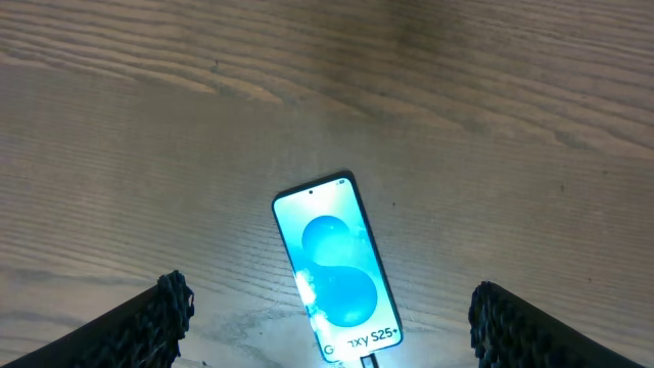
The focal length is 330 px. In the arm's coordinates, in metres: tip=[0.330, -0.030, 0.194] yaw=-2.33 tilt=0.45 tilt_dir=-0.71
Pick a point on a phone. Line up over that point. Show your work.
Phone: at (325, 231)
Where the gripper would land: (333, 220)
Offset right in the image ~ -0.007 m
Offset up in the image ~ -0.010 m
Image right, in the arm's axes = (cos(yaw), sin(yaw)) = (cos(-2.33), sin(-2.33)) = (-0.688, -0.725)
Image up, in the arm's axes = (-sin(yaw), cos(yaw)) = (0.725, -0.688)
Move = offset right * image right + offset up * image up = -0.007 * (-0.688, -0.725) + (-0.010) * (0.725, -0.688) = (-0.002, 0.012) m
Target = tip + move = (0.330, -0.030) + (-0.002, 0.012) = (0.328, -0.018) m
Length of the move = sqrt((-0.002)**2 + 0.012**2) = 0.012 m
Already lined up (within 0.02 m)? 0.012 < 0.02, so yes
